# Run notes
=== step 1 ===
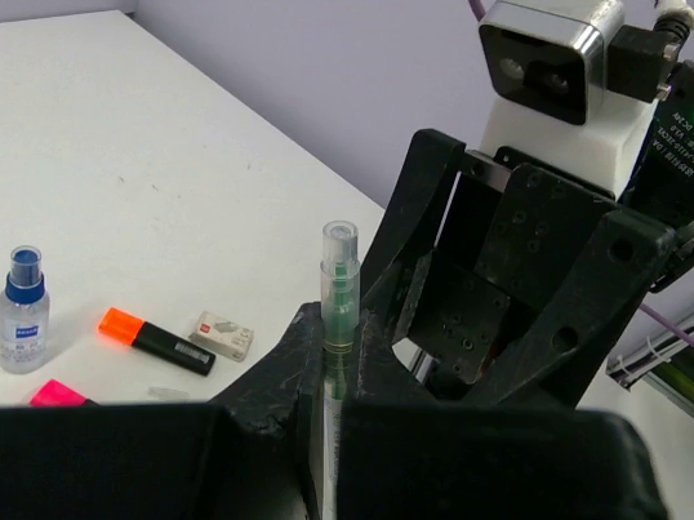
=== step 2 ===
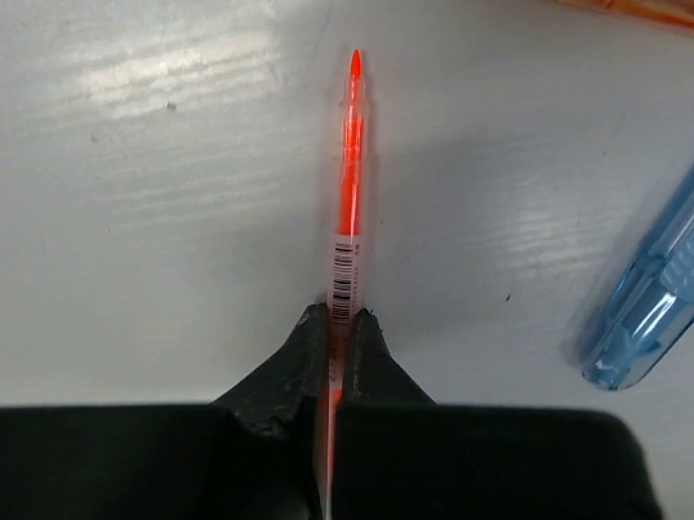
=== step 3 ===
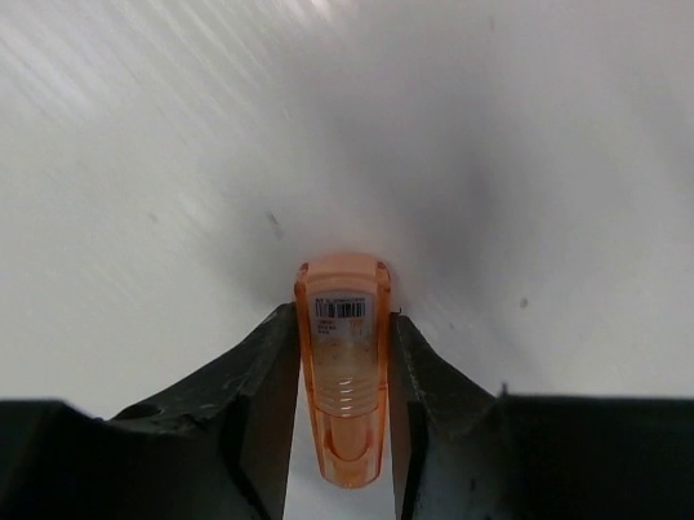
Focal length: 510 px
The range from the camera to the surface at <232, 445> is 0.071m.
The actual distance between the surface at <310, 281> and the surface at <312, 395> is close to 0.037m.
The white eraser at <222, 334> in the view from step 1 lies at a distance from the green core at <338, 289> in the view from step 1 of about 0.399m.
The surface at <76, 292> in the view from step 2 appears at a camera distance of 0.147m.
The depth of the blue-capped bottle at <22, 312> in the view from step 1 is 0.358m.
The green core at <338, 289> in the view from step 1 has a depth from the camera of 0.120m.
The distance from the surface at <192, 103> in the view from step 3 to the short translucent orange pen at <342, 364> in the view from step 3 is 0.080m.
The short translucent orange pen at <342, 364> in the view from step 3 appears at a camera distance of 0.141m.
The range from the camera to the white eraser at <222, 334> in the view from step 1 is 0.495m.
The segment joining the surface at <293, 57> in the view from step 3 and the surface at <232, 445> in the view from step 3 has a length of 0.096m.
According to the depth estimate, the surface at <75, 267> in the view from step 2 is 0.144m from the camera.
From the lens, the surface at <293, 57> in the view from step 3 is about 0.128m away.
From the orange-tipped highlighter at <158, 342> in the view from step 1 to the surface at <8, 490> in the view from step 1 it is 0.460m.
